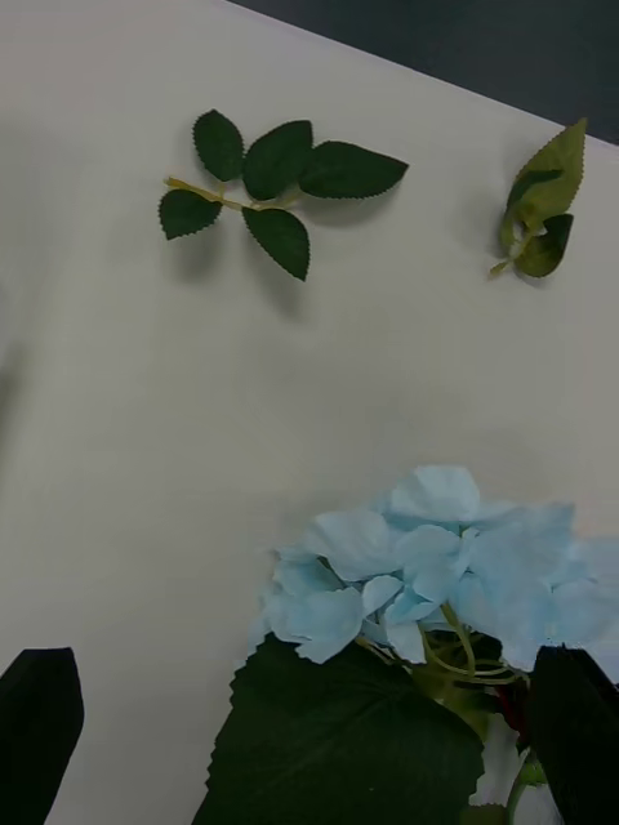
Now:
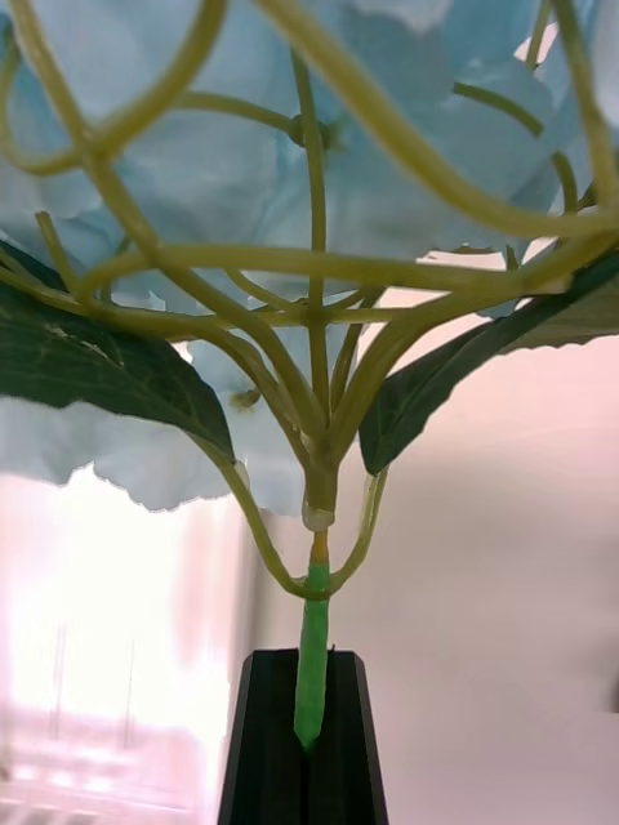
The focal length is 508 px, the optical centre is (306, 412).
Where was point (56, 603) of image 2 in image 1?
out of view
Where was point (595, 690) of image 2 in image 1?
out of view
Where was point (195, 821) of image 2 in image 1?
out of view
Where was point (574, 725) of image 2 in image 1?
out of view
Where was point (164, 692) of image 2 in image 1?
out of view
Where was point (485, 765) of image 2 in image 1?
out of view
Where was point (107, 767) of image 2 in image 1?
out of view
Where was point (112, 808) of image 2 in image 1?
out of view
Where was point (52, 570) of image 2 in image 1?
out of view
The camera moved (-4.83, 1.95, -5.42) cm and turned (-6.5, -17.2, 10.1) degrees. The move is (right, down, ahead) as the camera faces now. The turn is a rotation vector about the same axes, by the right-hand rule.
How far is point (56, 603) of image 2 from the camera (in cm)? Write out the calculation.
Same point in image 1: out of view, so can't triangulate
Depth by eye: about 32.7 cm
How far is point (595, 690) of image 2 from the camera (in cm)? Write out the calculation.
Same point in image 1: out of view, so can't triangulate
Depth by eye: about 30.9 cm
